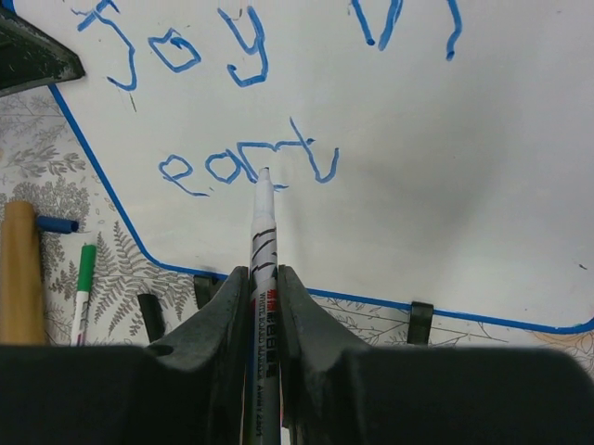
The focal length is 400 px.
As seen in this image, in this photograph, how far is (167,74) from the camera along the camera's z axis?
0.19 meters

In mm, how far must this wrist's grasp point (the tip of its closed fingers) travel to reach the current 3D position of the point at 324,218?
95

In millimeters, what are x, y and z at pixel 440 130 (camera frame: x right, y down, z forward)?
(61, -40, 178)

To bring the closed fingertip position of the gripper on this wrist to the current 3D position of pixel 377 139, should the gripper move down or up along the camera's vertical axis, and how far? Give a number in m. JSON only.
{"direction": "up", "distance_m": 0.058}

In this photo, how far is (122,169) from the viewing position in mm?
248

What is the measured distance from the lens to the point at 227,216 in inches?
10.11

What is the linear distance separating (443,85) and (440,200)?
0.06 m

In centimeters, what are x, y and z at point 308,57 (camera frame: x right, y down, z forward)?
(0.4, -6.9, 16.9)

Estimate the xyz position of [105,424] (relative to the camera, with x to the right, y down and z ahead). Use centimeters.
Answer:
(-1.5, 1.5, 2.9)

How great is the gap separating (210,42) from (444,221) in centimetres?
14.5

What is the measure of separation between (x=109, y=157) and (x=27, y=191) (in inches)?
8.67

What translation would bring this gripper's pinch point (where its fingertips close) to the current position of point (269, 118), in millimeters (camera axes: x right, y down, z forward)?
(-1, -70, 46)

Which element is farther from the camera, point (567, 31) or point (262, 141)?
point (262, 141)

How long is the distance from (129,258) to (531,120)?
310mm

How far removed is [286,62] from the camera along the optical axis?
17.3 cm

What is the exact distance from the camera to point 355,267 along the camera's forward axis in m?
0.26

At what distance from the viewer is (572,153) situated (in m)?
0.17

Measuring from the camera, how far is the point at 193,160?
0.744 feet

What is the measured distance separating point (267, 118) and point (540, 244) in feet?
0.49

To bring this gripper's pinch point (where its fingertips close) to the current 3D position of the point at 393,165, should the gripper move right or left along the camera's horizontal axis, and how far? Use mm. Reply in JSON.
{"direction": "right", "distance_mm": 59}

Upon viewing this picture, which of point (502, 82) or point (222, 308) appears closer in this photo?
point (222, 308)

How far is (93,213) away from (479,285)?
328 mm

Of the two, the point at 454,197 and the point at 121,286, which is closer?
the point at 454,197

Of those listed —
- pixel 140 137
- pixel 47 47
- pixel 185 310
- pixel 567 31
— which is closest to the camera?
pixel 567 31

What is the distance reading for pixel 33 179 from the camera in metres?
0.40

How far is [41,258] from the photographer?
0.36 m

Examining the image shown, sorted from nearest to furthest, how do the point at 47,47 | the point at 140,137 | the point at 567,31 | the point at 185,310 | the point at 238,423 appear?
the point at 238,423, the point at 567,31, the point at 47,47, the point at 140,137, the point at 185,310
